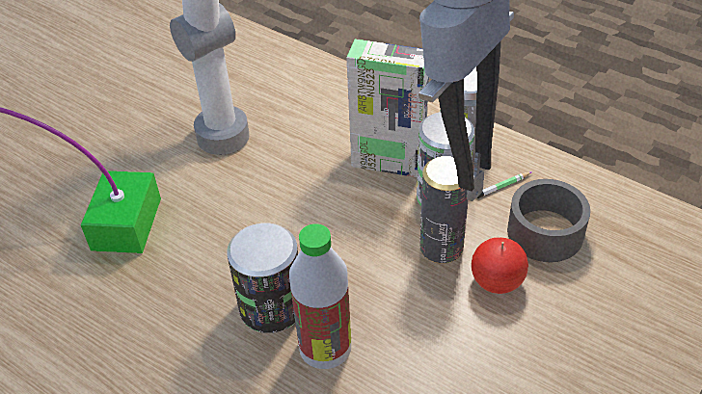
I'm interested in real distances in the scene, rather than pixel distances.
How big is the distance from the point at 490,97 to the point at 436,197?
25.1 centimetres

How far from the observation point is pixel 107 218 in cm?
100.8

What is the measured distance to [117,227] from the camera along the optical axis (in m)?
1.002

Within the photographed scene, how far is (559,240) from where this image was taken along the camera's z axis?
97.5cm

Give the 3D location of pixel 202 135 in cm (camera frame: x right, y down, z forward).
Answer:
(-19.7, -8.2, 113.2)

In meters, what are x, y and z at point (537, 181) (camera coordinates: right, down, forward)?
(0.230, -0.019, 1.031)

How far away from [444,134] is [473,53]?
0.375 metres

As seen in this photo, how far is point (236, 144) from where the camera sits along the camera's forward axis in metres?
1.144

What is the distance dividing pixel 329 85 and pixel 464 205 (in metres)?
0.387

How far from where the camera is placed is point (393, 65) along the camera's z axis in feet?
3.238

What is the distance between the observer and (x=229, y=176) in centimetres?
112.2

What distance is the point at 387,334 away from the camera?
941 millimetres

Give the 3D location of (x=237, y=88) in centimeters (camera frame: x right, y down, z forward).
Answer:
(-16.7, -16.1, 125.1)

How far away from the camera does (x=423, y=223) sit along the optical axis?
3.197 feet

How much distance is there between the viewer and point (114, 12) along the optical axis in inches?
54.99

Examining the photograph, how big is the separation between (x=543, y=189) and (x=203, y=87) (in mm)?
447

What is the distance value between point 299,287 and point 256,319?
0.411 ft

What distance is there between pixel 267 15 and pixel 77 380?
2165mm
